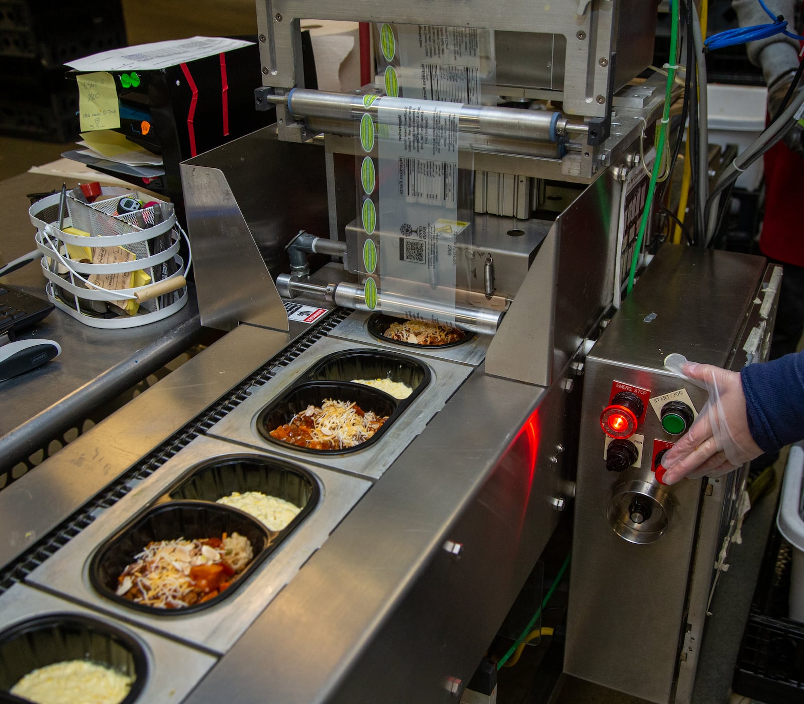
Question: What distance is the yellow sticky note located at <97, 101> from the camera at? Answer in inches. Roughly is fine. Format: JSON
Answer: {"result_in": 57}

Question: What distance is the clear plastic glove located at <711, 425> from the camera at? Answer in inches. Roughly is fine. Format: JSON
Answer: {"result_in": 47}

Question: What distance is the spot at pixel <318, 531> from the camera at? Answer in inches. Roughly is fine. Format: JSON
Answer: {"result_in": 42}

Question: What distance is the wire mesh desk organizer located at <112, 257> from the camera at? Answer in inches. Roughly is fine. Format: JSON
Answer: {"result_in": 55}

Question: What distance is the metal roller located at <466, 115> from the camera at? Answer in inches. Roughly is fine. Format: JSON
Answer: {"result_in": 48}

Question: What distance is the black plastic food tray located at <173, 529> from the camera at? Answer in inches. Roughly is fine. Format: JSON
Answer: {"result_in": 44}

